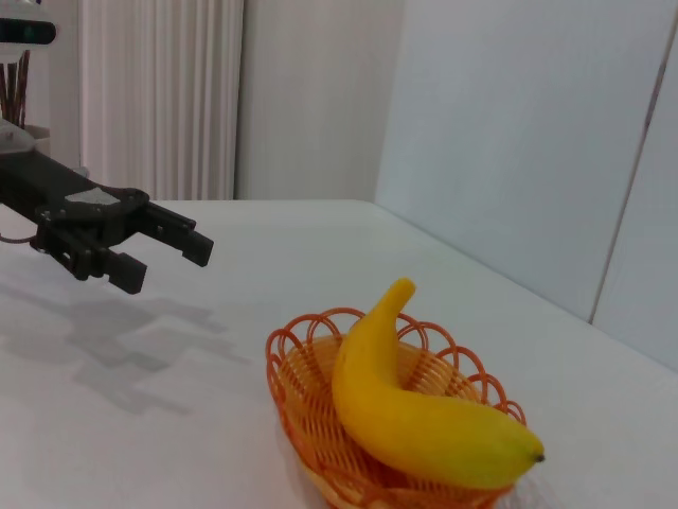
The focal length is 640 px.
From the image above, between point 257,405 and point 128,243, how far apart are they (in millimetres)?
318

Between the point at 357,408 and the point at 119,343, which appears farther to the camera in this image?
the point at 119,343

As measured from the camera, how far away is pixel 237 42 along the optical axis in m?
1.800

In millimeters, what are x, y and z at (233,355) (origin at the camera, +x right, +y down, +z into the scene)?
(-80, 71, 457)

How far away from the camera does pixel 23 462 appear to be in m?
0.328

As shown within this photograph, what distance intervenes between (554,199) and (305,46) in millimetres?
986

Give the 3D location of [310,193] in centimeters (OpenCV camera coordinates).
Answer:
(-8.1, -14.6, 150.3)

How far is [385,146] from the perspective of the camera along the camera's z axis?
2.975ft

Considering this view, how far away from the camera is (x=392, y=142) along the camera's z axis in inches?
34.99

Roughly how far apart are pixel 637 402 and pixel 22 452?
399 millimetres

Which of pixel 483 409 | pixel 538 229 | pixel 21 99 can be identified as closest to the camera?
pixel 483 409

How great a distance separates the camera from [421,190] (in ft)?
2.736

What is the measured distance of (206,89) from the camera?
1.829 meters

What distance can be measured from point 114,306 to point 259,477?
9.15 inches

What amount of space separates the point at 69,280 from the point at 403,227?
42.5 centimetres

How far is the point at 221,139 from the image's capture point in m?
1.918

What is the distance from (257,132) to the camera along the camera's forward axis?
1.797 metres

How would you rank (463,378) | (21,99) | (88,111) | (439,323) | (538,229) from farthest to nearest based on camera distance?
1. (21,99)
2. (88,111)
3. (538,229)
4. (439,323)
5. (463,378)

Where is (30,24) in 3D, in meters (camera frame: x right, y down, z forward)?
(-0.217, -0.159, 0.445)

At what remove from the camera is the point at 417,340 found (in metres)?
0.515

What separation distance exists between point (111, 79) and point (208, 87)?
10.04 inches

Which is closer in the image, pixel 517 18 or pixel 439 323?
pixel 439 323

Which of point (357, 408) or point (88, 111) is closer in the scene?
point (357, 408)
